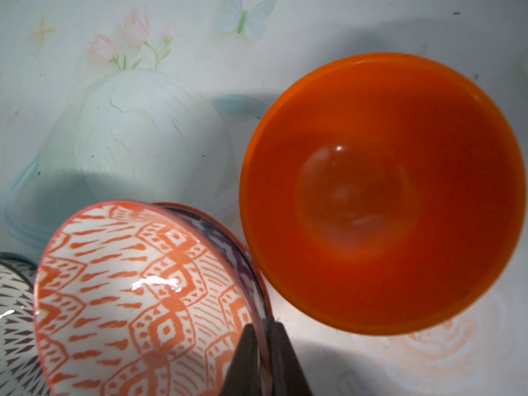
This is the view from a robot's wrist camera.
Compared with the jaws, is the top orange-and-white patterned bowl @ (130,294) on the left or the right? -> left
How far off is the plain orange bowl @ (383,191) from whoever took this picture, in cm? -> 13.6 cm
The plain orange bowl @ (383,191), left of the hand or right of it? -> right
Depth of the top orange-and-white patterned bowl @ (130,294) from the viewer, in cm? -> 13.3 cm
